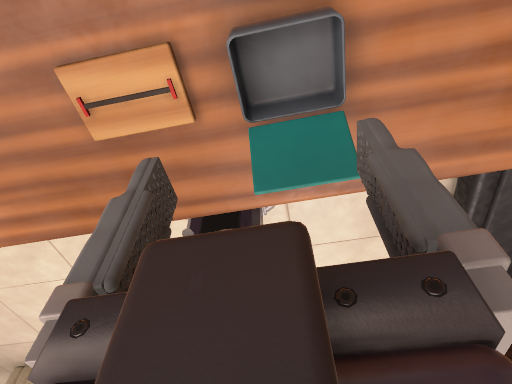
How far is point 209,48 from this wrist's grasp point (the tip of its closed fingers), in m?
0.229

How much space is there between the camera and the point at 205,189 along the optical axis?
0.451 metres

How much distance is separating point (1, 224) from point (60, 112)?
0.805ft

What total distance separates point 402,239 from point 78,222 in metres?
0.503

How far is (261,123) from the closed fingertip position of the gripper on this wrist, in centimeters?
24.1

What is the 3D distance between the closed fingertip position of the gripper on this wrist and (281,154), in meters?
0.165

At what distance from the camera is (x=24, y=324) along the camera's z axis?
206.9 centimetres

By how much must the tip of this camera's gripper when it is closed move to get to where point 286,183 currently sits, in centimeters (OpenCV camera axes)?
(2.7, 0.6, 14.4)

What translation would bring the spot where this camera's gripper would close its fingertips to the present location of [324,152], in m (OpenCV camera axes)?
(0.066, -0.024, 0.153)

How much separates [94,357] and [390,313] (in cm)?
6.2

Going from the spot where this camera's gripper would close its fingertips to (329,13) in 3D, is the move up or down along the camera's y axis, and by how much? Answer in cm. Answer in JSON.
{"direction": "up", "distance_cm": 14.4}

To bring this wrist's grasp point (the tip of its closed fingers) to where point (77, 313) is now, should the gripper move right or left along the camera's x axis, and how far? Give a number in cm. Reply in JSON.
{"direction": "left", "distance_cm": 4.5}

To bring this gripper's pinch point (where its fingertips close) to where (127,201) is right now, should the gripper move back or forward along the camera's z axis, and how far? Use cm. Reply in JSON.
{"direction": "back", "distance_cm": 3.0}

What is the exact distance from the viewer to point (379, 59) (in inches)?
13.47

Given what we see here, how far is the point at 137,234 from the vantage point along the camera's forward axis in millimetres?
117

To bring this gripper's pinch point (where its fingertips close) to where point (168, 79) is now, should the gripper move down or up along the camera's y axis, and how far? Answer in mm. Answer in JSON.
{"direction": "up", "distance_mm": 106}

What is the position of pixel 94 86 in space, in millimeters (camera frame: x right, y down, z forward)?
(-177, -116, 345)

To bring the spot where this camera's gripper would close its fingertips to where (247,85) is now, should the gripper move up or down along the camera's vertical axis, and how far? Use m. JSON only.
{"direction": "up", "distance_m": 0.106}

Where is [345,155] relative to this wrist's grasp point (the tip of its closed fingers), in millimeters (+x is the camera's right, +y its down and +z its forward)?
(85, -21, 148)

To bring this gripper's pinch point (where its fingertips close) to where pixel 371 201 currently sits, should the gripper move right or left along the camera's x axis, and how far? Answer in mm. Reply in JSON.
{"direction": "right", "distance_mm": 47}
